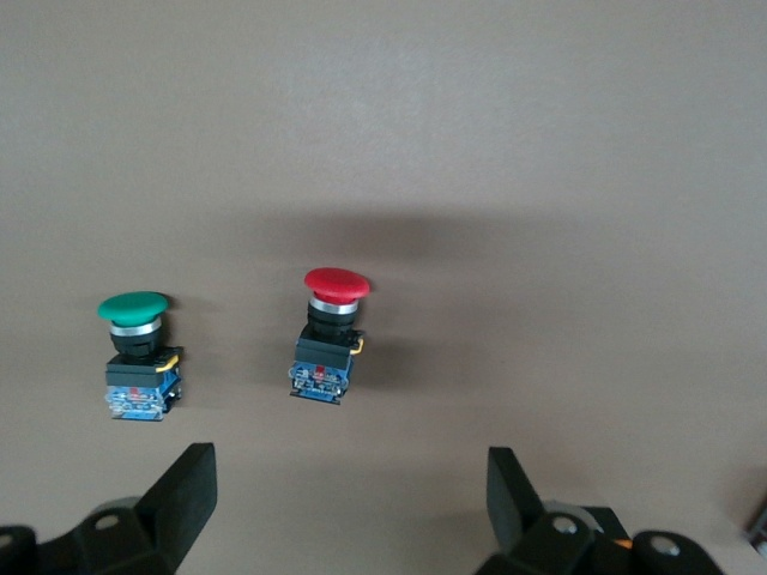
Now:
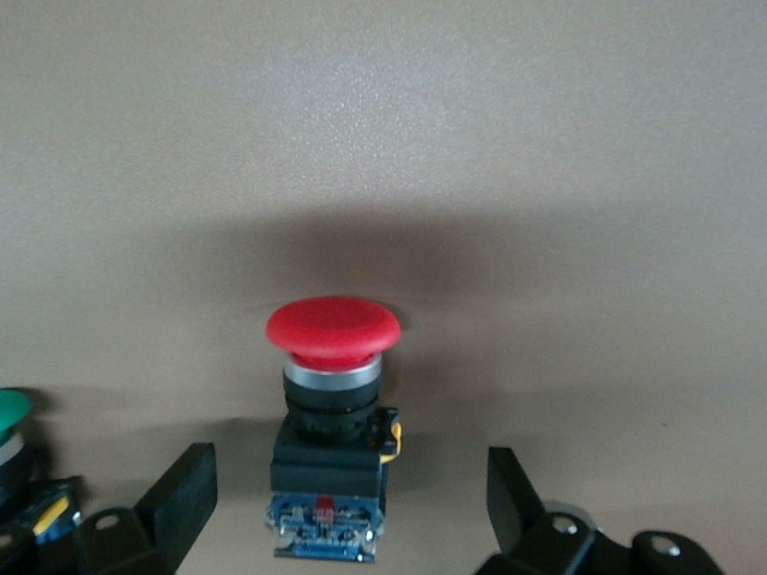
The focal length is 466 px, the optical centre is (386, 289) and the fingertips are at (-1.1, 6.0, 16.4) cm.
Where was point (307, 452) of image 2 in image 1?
[314, 343]
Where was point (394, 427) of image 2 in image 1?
[359, 339]
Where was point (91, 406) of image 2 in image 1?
[197, 309]
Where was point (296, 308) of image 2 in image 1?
[320, 271]
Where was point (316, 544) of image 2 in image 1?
[312, 391]
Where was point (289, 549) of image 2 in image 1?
[298, 392]
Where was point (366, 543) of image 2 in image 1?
[337, 394]
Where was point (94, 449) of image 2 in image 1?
[194, 333]
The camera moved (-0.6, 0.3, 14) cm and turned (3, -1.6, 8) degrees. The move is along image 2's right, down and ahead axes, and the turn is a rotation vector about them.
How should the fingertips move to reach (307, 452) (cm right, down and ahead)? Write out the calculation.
Same point in image 1: (314, 343)
Lens distortion: small
Corrected for the turn = (314, 343) rotated by (-3, 1.6, -8) degrees = (337, 376)
Shift in y = 376 - 452 = -76 px
Pixels from centre = 376 - 289 = 87 px
Depth = (focal length * move down - pixels from centre * move ahead) / shift = (466 * 0.3 - 87 * 14) / (-76) = (139.8 - 1218) / (-76) = -1078.2 / (-76) = 14.2 cm
Right of the camera = (x - centre x) * depth / focal length = (307 - 386) * 14.2 / 466 = -2.4 cm
Down from the camera = (y - centre y) * depth / focal length = (452 - 289) * 14.2 / 466 = 5.0 cm
From the fingertips = (right, down, depth) - fingertips = (-2.4, 5.0, 14.2) - (-1.1, 6.0, 16.4) = (-1.3, -1.0, -2.2) cm
Between the fingers? maybe
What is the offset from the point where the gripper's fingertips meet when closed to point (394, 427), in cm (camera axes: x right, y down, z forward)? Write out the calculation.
Same point in image 1: (359, 339)
Lens distortion: small
Corrected for the turn = (359, 339) rotated by (-3, 1.6, -8) degrees = (381, 366)
Shift in y = 366 - 427 = -61 px
Pixels from centre = 366 - 289 = 77 px
Depth = (focal length * move down - pixels from centre * move ahead) / shift = (466 * 0.3 - 77 * 14) / (-61) = (139.8 - 1078) / (-61) = -938.2 / (-61) = 15.4 cm
Right of the camera = (x - centre x) * depth / focal length = (394 - 386) * 15.4 / 466 = 0.3 cm
Down from the camera = (y - centre y) * depth / focal length = (427 - 289) * 15.4 / 466 = 4.6 cm
From the fingertips = (right, down, depth) - fingertips = (0.3, 4.6, 15.4) - (-1.1, 6.0, 16.4) = (1.4, -1.4, -1.0) cm
Between the fingers? maybe
